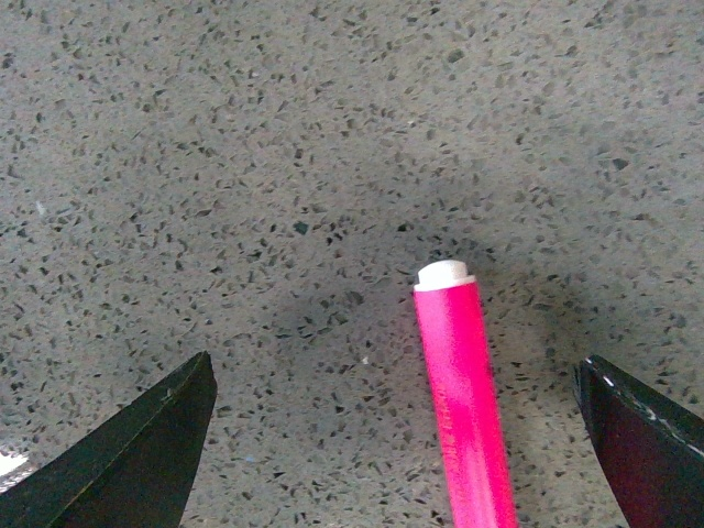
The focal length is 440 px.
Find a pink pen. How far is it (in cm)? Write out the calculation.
Position in the image: (448, 307)
Endpoints: (435, 401), (494, 391)
Span in the image = √((494 − 435)² + (401 − 391)²) = 60 px
Physical span ≈ 1.4 cm
Distance = focal length × physical span / span in the image = 440 × 1.4 / 60 = 10.3 cm
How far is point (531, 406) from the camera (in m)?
0.113
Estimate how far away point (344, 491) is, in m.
0.117
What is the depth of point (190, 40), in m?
0.118
